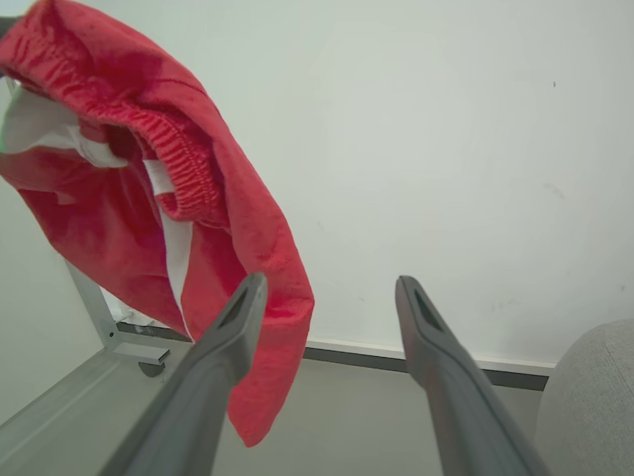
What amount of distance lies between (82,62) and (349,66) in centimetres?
51.5

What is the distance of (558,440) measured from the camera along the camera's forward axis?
335mm

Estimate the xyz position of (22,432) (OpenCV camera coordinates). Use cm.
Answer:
(-65.6, 43.0, 69.9)

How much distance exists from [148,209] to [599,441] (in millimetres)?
429

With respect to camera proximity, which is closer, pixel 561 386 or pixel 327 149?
pixel 561 386

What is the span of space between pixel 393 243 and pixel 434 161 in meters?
0.173

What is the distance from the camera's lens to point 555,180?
518 mm

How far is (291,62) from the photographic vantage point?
2.008 feet

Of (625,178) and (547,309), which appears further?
(547,309)

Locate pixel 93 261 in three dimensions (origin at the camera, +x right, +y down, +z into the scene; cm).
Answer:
(-15.1, 1.6, 22.7)

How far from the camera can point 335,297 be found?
75.7 cm

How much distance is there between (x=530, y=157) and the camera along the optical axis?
0.521m

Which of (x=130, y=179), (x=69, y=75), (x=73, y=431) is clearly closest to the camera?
(x=69, y=75)

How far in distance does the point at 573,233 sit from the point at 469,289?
20.2 cm

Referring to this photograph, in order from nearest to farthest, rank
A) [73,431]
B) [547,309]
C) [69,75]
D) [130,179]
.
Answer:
[69,75], [130,179], [547,309], [73,431]

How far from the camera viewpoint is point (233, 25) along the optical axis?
24.69 inches

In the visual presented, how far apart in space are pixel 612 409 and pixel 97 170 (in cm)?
46.2

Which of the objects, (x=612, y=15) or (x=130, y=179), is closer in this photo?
(x=130, y=179)

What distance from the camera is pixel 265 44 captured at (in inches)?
24.31

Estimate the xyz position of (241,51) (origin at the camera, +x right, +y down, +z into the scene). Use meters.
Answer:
(-0.139, -0.344, 0.638)

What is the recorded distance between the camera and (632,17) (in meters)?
0.418

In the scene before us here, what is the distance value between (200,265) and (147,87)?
0.110 meters

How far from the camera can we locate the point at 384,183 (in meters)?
0.624
